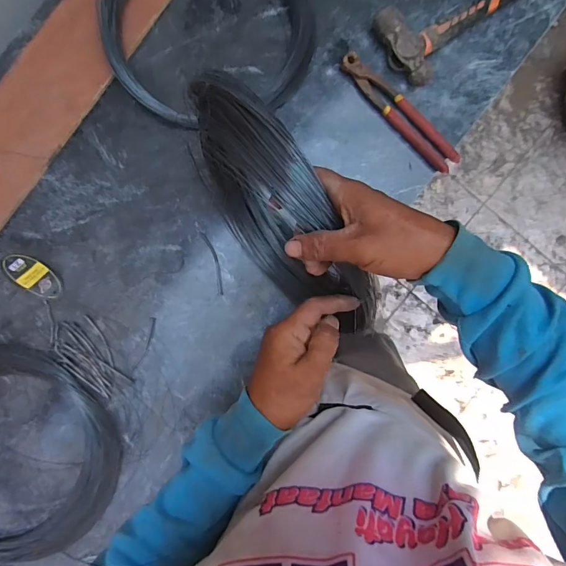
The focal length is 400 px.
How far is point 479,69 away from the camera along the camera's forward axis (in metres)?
0.603

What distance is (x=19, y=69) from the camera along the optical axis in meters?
0.570

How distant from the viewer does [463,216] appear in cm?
144.8

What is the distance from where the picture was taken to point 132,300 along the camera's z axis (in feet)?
1.939

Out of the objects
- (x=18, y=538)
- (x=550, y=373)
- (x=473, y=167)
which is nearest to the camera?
(x=550, y=373)

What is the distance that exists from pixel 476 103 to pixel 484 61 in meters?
0.063

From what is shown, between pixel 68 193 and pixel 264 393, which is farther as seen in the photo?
pixel 68 193

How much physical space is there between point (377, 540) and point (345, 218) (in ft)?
0.714

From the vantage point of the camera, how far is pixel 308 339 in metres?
0.348

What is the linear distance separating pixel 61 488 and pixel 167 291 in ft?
1.063

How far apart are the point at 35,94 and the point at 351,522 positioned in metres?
0.667

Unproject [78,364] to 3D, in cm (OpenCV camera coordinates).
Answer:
(-29.9, 11.8, 58.2)

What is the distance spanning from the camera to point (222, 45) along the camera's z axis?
1.961ft

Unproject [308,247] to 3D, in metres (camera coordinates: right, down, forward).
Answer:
(0.019, -0.028, 0.318)

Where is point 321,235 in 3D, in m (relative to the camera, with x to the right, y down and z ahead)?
(0.029, -0.037, 0.314)

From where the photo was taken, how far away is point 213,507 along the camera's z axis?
1.069 ft

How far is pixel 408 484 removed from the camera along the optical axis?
31.2 cm

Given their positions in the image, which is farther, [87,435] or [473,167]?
[473,167]

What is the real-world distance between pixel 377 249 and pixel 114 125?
0.483 meters

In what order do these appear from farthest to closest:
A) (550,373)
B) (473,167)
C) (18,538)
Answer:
1. (473,167)
2. (18,538)
3. (550,373)

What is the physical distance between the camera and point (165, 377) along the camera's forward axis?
1.956ft

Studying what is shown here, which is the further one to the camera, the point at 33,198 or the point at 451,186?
the point at 451,186

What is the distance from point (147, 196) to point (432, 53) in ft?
1.543
